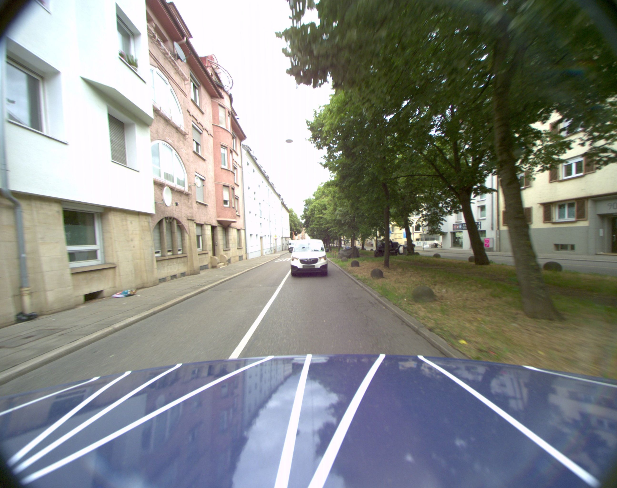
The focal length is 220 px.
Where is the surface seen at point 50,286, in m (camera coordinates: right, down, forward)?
(-6.42, 0.99, 5.37)

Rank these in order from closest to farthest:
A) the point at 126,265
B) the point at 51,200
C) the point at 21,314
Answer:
the point at 21,314
the point at 51,200
the point at 126,265

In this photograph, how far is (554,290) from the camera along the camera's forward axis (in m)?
5.59

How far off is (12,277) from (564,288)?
43.0 ft

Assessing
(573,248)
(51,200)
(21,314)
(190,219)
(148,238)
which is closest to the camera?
(21,314)

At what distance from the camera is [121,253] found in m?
7.45

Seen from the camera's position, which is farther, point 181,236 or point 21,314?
point 181,236

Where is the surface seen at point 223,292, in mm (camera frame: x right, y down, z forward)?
(-3316, 1787, 8361)

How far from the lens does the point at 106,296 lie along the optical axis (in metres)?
6.99

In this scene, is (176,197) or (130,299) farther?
(176,197)

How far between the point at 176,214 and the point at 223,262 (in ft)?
23.2

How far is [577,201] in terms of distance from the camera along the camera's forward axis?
14.7m

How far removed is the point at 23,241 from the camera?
5037mm

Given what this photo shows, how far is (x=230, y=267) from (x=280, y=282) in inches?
355

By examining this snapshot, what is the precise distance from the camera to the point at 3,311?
450cm

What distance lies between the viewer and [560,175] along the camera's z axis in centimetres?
1576

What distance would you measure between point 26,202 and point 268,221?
31.5m

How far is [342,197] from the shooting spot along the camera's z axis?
37.3 ft

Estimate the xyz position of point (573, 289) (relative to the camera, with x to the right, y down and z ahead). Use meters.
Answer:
(6.60, 1.08, 5.42)

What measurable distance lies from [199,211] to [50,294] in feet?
31.8

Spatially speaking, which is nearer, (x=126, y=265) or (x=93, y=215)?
(x=93, y=215)

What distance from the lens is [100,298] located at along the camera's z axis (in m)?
6.80

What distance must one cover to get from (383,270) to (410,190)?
6.01 metres
